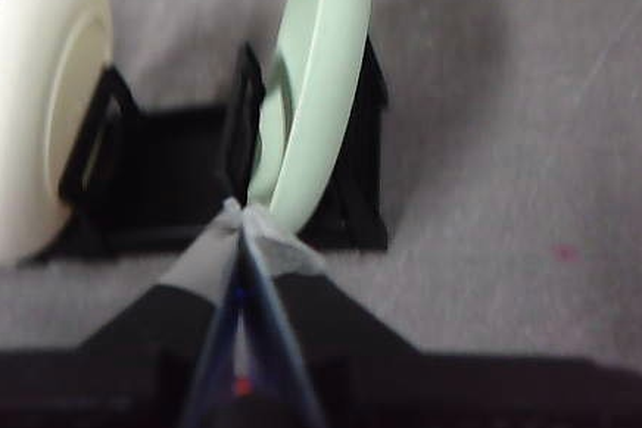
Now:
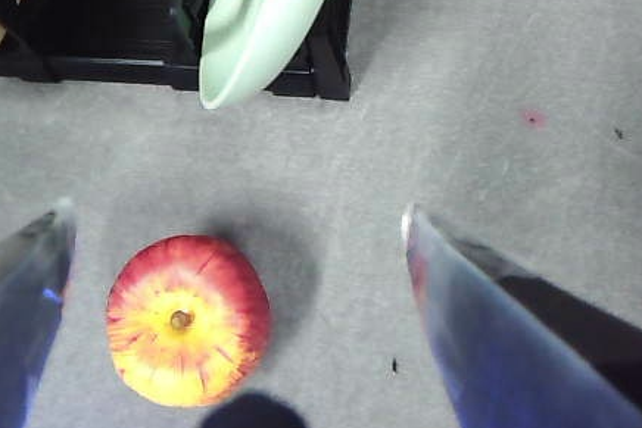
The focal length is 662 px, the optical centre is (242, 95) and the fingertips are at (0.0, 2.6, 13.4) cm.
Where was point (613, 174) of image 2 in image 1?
out of view
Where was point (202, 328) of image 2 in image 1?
out of view
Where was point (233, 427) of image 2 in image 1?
out of view
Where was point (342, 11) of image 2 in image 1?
[369, 167]
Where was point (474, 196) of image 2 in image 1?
[520, 331]
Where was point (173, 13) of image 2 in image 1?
[217, 175]
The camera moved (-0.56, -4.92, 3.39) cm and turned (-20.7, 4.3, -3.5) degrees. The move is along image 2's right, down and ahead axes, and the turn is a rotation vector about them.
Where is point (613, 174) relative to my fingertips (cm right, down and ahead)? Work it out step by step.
Same point in image 1: out of view, so can't triangulate
Depth by eye ≈ 30.7 cm
Right of the camera ≈ 17.0 cm
Down from the camera ≈ 3.6 cm
Offset = (right, down, depth) − fingertips = (17.0, 3.6, 30.7) − (0.0, 2.6, 13.4) = (17.0, 1.0, 17.3) cm
Between the fingers? no
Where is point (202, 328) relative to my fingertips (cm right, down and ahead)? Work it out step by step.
Same point in image 1: out of view, so can't triangulate
Depth by eye ≈ 27.8 cm
Right of the camera = (x − centre x) × depth / focal length = (202 − 242) × 27.8 / 662 = -1.7 cm
Down from the camera = (y − centre y) × depth / focal length = (328 − 95) × 27.8 / 662 = 9.8 cm
Offset = (right, down, depth) − fingertips = (-1.7, 9.8, 27.8) − (0.0, 2.6, 13.4) = (-1.7, 7.2, 14.4) cm
Between the fingers? no
